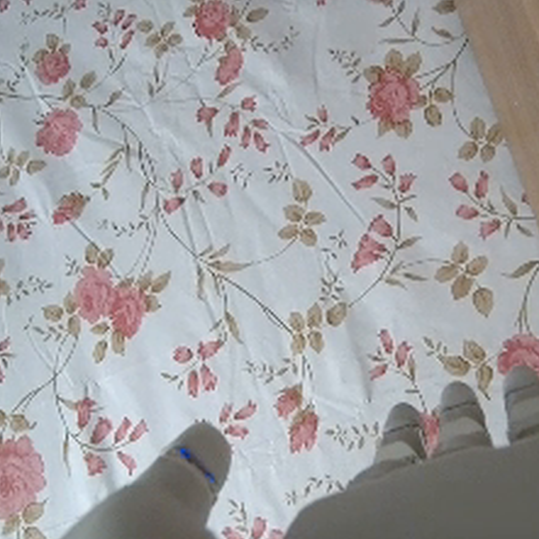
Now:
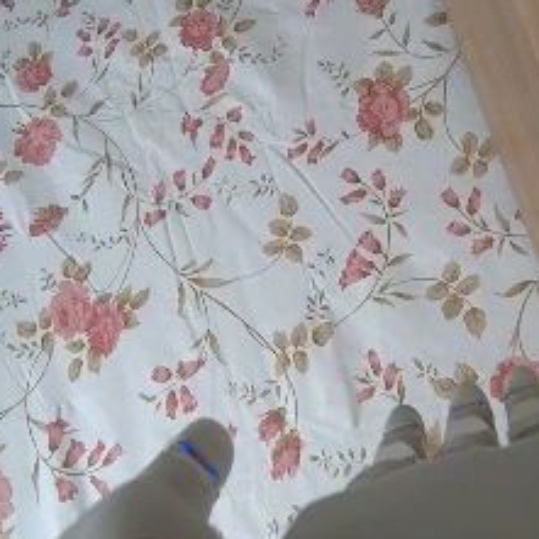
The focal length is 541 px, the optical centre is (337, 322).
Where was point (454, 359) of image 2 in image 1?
[463, 337]
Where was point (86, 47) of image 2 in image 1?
[103, 39]
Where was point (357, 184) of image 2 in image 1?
[368, 169]
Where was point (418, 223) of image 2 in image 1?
[427, 207]
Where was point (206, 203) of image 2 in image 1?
[222, 190]
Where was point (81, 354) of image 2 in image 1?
[106, 337]
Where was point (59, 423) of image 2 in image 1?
[86, 401]
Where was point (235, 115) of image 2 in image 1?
[249, 104]
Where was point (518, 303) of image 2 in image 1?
[524, 283]
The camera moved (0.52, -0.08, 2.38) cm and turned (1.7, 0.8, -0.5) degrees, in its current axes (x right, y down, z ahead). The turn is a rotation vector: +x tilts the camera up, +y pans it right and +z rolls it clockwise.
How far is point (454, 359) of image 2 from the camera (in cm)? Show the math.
In image 1: (463, 337)
Lens distortion: small
Without the rotation = (463, 337) rotated by (-1.7, -0.8, 0.5) degrees = (455, 354)
Disparity in y = 354 - 359 = -5 px, too small to triangulate
Estimated depth ~ 48.5 cm
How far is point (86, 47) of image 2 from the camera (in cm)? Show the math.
In image 1: (103, 39)
Lens distortion: small, but non-square pixels can throw off triangulation
Estimated depth ~ 62.6 cm
